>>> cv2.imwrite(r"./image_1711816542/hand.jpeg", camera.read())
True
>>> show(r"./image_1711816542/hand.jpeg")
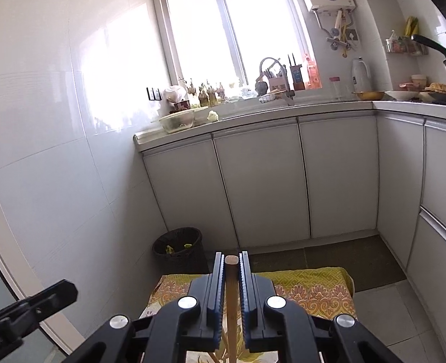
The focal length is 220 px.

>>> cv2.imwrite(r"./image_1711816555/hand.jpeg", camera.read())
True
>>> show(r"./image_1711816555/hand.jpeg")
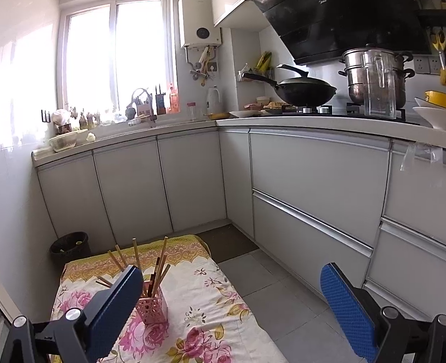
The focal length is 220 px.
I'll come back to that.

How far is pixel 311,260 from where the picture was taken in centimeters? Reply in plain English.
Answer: The camera sees pixel 311,260 at a depth of 81.0 cm.
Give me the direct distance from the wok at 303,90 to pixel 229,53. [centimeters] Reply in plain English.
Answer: The distance of the wok at 303,90 from pixel 229,53 is about 97.5 cm.
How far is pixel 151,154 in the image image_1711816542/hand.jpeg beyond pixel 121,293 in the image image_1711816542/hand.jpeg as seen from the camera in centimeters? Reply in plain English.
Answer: Measured from the camera, pixel 151,154 in the image image_1711816542/hand.jpeg sits behind pixel 121,293 in the image image_1711816542/hand.jpeg by 35.1 cm.
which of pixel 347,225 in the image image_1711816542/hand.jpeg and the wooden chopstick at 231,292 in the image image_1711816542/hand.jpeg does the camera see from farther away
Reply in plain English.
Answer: When pixel 347,225 in the image image_1711816542/hand.jpeg and the wooden chopstick at 231,292 in the image image_1711816542/hand.jpeg are compared by camera distance, the farther is pixel 347,225 in the image image_1711816542/hand.jpeg.
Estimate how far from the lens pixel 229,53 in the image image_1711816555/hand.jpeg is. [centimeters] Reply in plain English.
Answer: Measured from the camera, pixel 229,53 in the image image_1711816555/hand.jpeg is 160.7 cm away.
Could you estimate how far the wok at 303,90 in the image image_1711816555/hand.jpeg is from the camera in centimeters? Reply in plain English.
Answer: The wok at 303,90 in the image image_1711816555/hand.jpeg appears at a camera distance of 92.8 cm.
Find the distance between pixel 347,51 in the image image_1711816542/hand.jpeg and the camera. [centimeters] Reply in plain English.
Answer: The distance from the camera to pixel 347,51 in the image image_1711816542/hand.jpeg comes out to 117.3 cm.
